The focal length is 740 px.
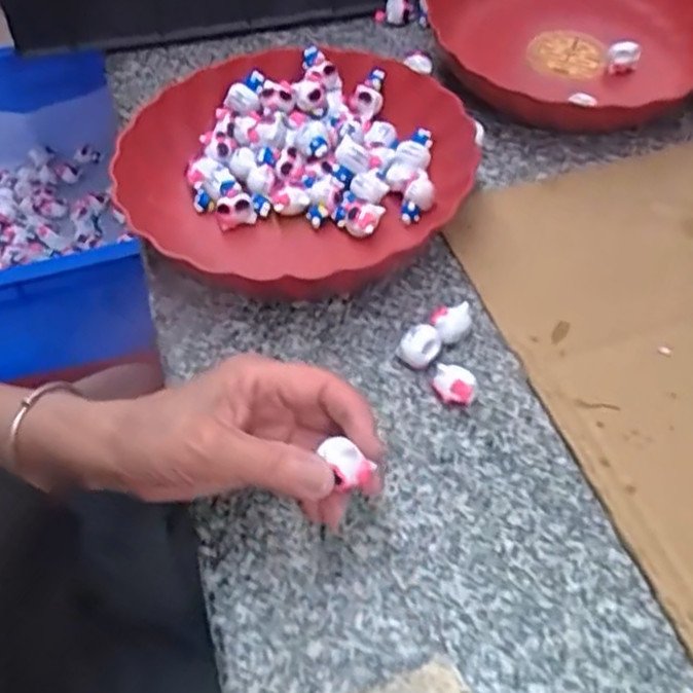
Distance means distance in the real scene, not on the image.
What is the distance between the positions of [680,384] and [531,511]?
0.400ft

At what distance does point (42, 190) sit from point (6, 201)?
0.150 feet

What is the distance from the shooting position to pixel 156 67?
2.236ft

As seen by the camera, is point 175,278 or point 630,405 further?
point 175,278

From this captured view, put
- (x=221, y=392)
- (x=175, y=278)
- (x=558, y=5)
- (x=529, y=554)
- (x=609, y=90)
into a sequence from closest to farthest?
1. (x=221, y=392)
2. (x=529, y=554)
3. (x=175, y=278)
4. (x=609, y=90)
5. (x=558, y=5)

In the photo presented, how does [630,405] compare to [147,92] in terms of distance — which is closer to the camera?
[630,405]

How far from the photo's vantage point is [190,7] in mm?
713

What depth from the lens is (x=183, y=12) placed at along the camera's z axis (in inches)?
28.14

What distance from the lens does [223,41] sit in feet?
2.30

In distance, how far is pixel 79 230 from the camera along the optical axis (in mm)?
895

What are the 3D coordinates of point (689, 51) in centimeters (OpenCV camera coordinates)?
(29.3, -25.2, 63.1)

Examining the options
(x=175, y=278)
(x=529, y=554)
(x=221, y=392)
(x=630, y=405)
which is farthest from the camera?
(x=175, y=278)

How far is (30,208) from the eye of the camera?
915mm

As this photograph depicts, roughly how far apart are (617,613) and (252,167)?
38.1cm

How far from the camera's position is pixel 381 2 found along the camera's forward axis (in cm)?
71.3

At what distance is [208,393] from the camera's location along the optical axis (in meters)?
0.34

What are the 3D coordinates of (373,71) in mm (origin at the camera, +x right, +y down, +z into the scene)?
(22, -218, 586)

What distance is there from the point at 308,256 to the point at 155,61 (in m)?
0.30

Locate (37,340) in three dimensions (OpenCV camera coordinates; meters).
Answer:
(-0.286, -0.005, 0.684)

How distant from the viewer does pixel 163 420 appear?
0.34m

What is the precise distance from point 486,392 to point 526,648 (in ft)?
0.48

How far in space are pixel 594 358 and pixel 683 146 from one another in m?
0.23

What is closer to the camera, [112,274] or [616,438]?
[616,438]
